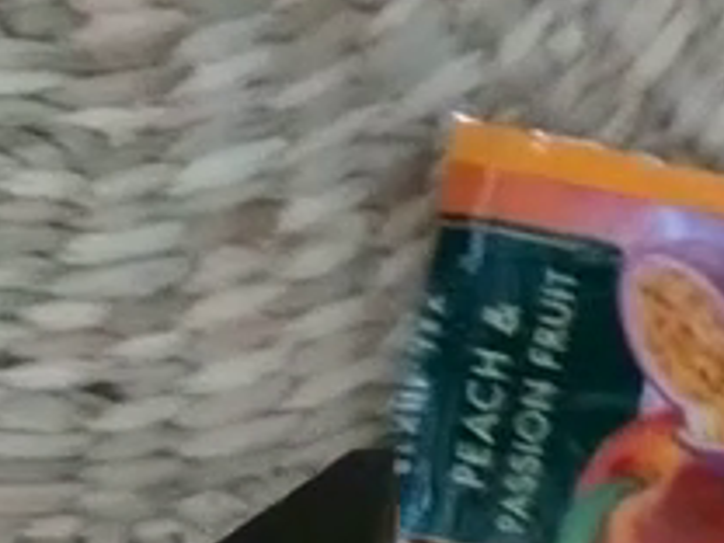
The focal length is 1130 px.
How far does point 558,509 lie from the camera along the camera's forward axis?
143mm

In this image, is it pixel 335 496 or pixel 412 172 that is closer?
pixel 335 496

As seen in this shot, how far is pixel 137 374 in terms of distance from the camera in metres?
0.148

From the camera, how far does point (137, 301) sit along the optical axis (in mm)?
147

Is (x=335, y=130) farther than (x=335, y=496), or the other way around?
(x=335, y=130)

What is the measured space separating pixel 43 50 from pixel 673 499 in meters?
0.096

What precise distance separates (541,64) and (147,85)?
49mm

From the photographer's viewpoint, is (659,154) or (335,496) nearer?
(335,496)

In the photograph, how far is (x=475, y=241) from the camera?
0.455 feet

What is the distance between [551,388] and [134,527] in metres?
0.057

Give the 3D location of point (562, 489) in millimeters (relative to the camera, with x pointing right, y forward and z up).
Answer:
(26, 142, -28)

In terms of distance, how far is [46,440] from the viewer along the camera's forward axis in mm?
149

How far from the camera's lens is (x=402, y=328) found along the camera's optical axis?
0.477ft

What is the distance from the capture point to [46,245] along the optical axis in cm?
14.6

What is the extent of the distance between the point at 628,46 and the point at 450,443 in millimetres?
55

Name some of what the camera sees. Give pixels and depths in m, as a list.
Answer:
- peach tea sachet (711, 426): 0.139 m

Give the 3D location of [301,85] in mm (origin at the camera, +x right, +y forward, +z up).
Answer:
(-7, 142, 23)

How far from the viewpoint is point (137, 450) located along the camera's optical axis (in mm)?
149
